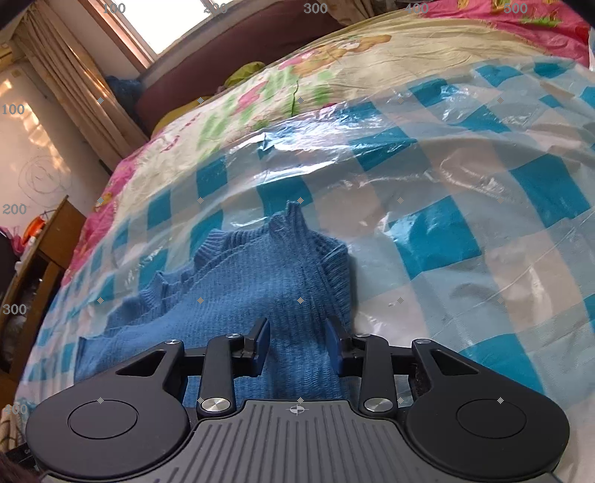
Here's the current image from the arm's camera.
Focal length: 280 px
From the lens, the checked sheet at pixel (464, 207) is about 0.170 m away.
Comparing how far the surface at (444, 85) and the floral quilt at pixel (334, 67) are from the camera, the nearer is the surface at (444, 85).
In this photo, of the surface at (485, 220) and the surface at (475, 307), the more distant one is the surface at (485, 220).
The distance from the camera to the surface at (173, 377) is 0.071 m.
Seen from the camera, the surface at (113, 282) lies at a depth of 0.363 m.
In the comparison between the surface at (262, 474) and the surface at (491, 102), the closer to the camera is the surface at (262, 474).
